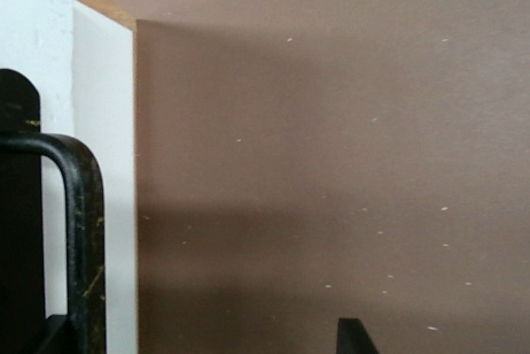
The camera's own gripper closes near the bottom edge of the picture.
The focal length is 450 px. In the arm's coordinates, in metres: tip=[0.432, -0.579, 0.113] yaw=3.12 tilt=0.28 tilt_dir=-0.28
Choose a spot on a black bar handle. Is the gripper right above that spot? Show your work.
Black bar handle: pixel (84, 239)
Where the gripper would land: (271, 269)
Offset right in the picture ≈ -0.027 m
Offset up in the picture ≈ 0.043 m
Picture right, in the arm's axes = (cos(yaw), sin(yaw)) = (cos(3.12), sin(3.12)) = (-1.000, 0.022)
Picture up, in the arm's axes = (-sin(yaw), cos(yaw)) = (-0.022, -1.000)
Move = offset right × picture right + offset up × picture up = -0.027 × (-1.000, 0.022) + 0.043 × (-0.022, -1.000) = (0.026, -0.044) m
Goal = tip + move = (0.432, -0.579) + (0.026, -0.044) = (0.458, -0.623) m
Length of the move = √(0.026² + (-0.044)²) = 0.051 m
Lined up (within 0.02 m)? 0.051 ≥ 0.02, so no
